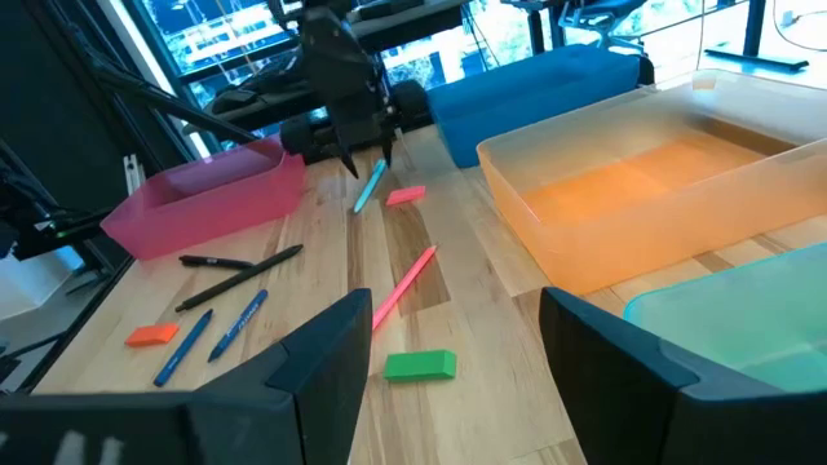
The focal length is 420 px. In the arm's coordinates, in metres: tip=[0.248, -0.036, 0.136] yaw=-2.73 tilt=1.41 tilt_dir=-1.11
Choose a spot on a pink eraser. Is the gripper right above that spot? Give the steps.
Pink eraser: at (403, 195)
Where the gripper would land: below the picture
Gap right in the picture ≈ -0.073 m
Gap up in the picture ≈ 0.384 m
Picture right, in the arm's axes = (cos(yaw), sin(yaw)) = (cos(-2.73), sin(-2.73)) = (-0.916, -0.400)
Picture up, in the arm's axes = (-sin(yaw), cos(yaw)) = (0.400, -0.916)
Move = gap right * picture right + gap up * picture up = -0.073 * (-0.916, -0.400) + 0.384 * (0.400, -0.916) = (0.220, -0.323) m
Target = tip + move = (0.248, -0.036) + (0.220, -0.323) = (0.468, -0.359) m
Distance to move = sqrt(0.220^2 + (-0.323)^2) = 0.391 m
Lined up (within 0.02 m)? 0.391 >= 0.02, so no
